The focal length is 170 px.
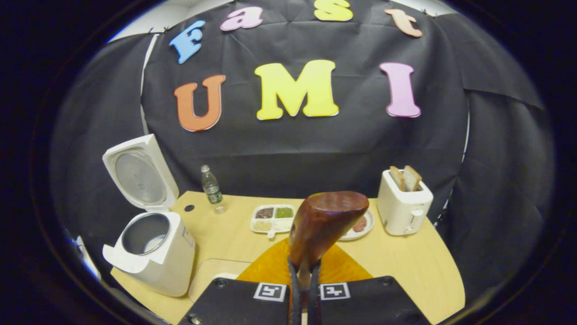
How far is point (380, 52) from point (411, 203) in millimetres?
753

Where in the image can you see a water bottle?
(211,188)

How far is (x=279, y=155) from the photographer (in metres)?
0.764

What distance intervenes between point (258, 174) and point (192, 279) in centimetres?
60.7

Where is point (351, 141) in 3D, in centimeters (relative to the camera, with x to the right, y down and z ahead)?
(27.1, -10.6, 69.4)

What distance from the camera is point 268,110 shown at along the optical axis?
2.356 feet

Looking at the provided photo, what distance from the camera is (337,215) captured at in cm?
6.7

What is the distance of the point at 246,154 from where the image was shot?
789mm

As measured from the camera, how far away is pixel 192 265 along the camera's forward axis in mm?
359

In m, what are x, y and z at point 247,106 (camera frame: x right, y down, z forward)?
(-0.189, -0.292, 0.720)

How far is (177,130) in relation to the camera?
0.776 meters

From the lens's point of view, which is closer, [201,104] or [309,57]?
[309,57]

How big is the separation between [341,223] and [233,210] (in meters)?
0.669

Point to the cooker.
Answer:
(156,257)

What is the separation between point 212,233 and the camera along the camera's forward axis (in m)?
0.521

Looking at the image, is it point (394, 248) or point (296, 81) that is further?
point (296, 81)

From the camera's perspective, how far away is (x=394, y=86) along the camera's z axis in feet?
1.898

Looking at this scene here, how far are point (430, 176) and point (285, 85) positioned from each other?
89.7 centimetres

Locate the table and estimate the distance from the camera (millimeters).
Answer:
(421, 267), 252 millimeters

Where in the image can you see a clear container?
(215, 275)

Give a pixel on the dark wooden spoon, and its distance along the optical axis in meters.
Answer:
[326,221], 0.069 meters

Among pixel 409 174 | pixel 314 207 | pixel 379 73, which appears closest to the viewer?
pixel 314 207
